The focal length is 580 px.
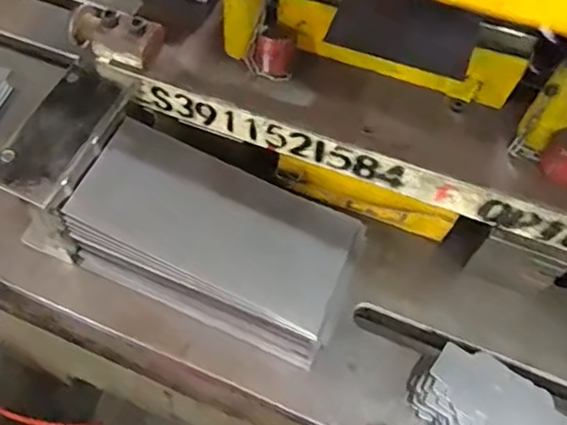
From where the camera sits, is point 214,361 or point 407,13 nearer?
point 407,13

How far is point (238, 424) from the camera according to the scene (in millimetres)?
1226

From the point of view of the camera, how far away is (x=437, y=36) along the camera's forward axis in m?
0.497

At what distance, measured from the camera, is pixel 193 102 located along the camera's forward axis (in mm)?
578

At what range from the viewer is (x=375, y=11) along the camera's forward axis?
48.9 cm

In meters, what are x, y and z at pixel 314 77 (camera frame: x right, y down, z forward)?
(0.030, -0.138, 0.583)

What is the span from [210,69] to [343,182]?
18.0cm

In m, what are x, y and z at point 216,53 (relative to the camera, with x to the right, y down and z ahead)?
(-0.070, -0.165, 0.587)

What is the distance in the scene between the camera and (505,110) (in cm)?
57.1

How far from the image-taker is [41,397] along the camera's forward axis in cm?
157.2

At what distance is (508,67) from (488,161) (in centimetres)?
9.1

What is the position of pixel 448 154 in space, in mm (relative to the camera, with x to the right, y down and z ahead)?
(151, -54, 545)

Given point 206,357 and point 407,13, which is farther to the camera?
point 206,357

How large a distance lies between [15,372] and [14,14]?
106.8 cm

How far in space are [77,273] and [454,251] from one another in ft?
1.316

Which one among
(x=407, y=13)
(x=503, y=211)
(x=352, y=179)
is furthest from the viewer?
(x=352, y=179)

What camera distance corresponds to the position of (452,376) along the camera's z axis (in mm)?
548

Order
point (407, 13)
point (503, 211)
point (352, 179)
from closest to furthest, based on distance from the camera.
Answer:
point (407, 13)
point (503, 211)
point (352, 179)

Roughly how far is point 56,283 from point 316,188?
300mm

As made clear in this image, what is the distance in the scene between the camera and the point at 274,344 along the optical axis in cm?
57.7

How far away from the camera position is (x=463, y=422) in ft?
1.711

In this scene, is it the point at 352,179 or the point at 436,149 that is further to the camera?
the point at 352,179

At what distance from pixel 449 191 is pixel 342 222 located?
4.01 inches
